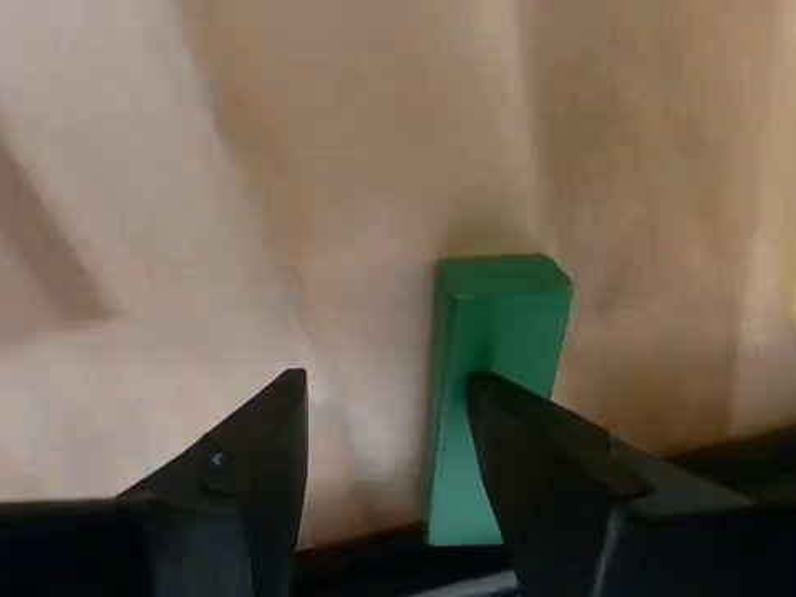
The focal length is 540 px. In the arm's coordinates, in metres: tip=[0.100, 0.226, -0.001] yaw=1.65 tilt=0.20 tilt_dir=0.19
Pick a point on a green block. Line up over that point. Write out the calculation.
Green block: pixel (495, 334)
Going straight down, the gripper lands at: (399, 350)
Gap right in the picture ≈ 0.016 m
Gap up in the picture ≈ 0.014 m
Picture right, in the arm's axes = (cos(yaw), sin(yaw)) = (cos(1.65), sin(1.65)) = (-0.079, 0.997)
Picture up, in the arm's axes = (-sin(yaw), cos(yaw)) = (-0.997, -0.079)
Move = gap right * picture right + gap up * picture up = 0.016 * (-0.079, 0.997) + 0.014 * (-0.997, -0.079) = (-0.015, 0.015) m
Target = tip + move = (0.100, 0.226) + (-0.015, 0.015) = (0.085, 0.241) m
Length of the move = sqrt((-0.015)^2 + 0.015^2) = 0.021 m
Lined up before moving (within 0.02 m)? 0.021 >= 0.02, so no
